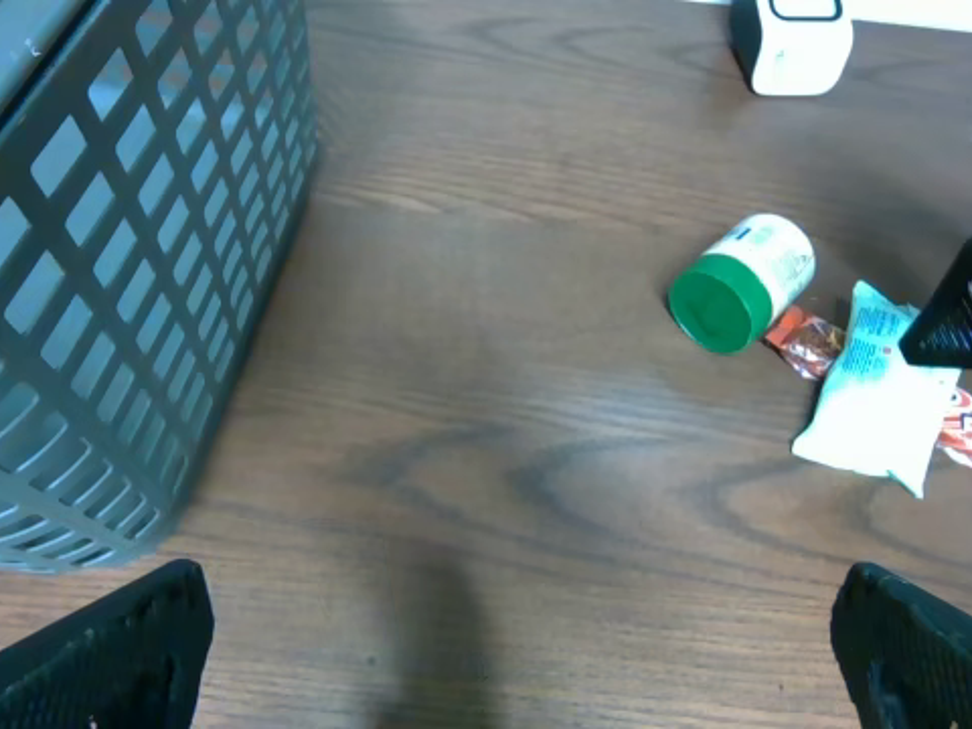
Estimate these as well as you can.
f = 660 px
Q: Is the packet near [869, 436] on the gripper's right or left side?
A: right
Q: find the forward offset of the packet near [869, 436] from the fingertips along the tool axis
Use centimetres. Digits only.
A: 29.0
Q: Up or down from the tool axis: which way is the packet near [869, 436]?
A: down
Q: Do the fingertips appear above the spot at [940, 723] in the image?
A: yes
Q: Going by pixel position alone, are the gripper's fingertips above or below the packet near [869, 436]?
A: below
